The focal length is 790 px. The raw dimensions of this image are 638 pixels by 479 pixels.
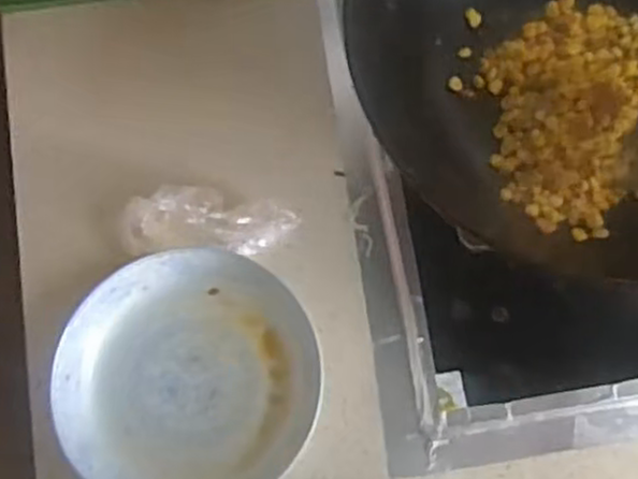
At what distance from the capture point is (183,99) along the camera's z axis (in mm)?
714

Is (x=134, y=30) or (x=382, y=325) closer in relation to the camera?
(x=382, y=325)

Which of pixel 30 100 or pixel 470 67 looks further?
pixel 30 100

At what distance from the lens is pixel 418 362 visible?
1.982ft

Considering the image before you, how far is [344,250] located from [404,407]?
13.2cm

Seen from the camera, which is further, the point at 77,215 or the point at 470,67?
the point at 77,215

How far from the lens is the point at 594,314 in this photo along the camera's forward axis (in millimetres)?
596

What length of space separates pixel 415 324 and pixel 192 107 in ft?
0.923

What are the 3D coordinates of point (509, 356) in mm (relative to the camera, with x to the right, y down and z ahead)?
(146, 89, 603)

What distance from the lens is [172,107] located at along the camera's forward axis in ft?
2.332

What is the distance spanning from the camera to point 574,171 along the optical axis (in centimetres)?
55.3

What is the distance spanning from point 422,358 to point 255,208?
176mm

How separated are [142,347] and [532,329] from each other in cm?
30.0

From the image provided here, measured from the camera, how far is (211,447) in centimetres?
58.7

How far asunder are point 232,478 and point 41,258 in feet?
0.783

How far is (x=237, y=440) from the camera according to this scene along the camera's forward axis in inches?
23.15

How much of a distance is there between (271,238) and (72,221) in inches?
6.87

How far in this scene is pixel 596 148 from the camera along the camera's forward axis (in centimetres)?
55.2

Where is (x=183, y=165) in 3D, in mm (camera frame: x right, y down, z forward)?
(-119, -64, 699)

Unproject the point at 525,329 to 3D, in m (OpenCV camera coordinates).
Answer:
(0.160, 0.069, 0.607)

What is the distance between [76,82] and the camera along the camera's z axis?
0.701m
